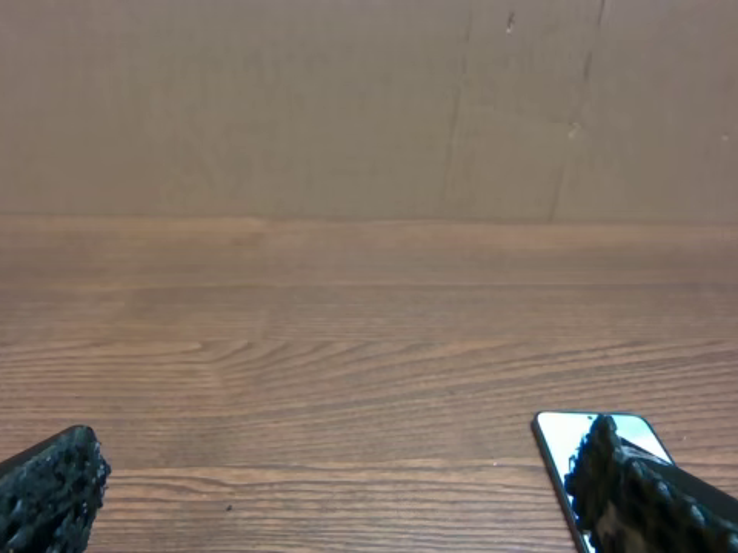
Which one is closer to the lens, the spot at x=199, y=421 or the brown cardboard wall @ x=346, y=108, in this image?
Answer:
The spot at x=199, y=421
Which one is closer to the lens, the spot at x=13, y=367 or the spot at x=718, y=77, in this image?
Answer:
The spot at x=13, y=367
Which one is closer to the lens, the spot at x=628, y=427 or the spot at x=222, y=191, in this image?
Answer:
The spot at x=628, y=427
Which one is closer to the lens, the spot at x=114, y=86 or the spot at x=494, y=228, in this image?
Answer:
The spot at x=114, y=86
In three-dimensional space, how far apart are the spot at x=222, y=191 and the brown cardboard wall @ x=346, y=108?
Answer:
About 7.0 inches
